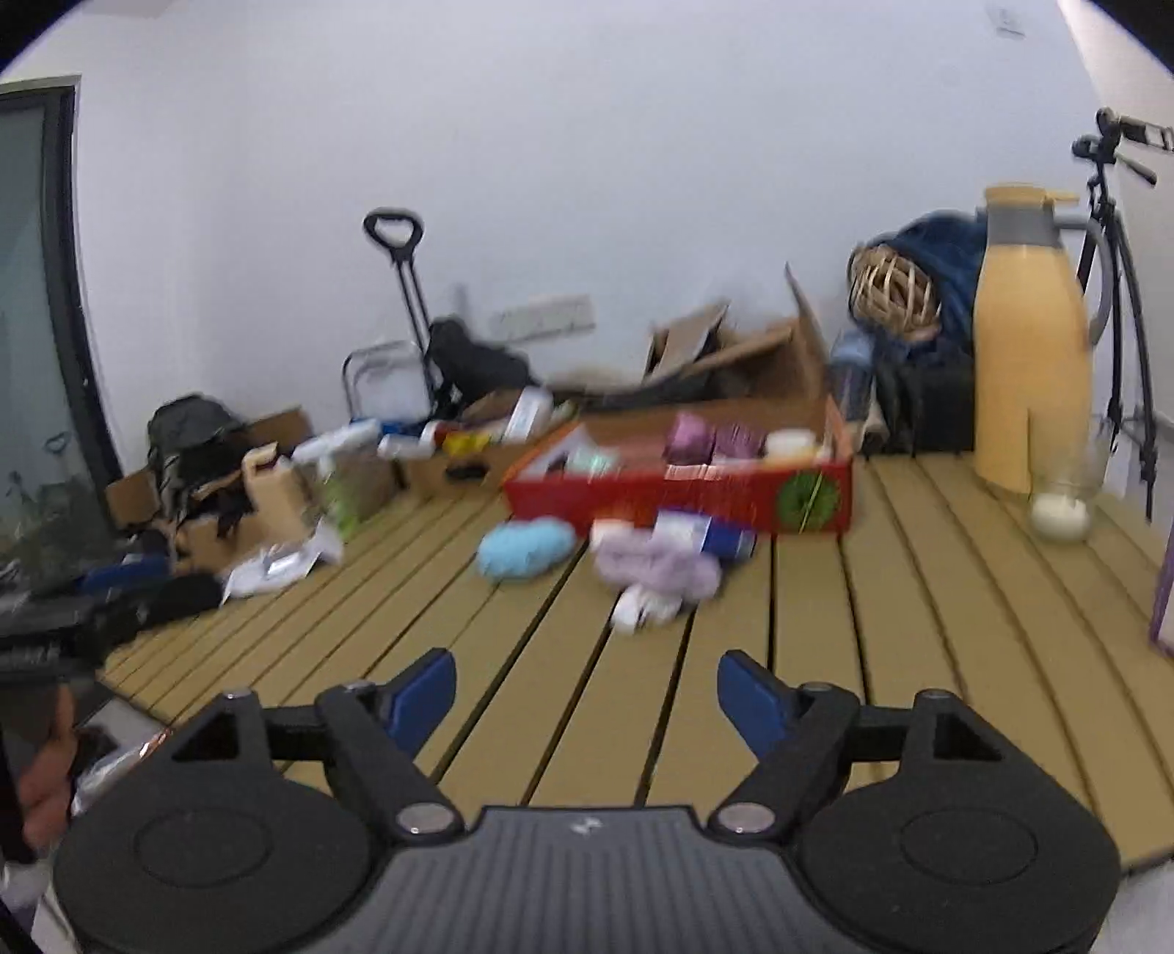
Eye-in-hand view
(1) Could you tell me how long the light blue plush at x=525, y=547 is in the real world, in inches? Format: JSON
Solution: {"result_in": 3.7}
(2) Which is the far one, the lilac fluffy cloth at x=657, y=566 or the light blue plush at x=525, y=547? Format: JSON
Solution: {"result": "light blue plush"}
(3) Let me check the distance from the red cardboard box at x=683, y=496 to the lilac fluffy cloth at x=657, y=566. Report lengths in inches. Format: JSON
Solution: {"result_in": 4.1}
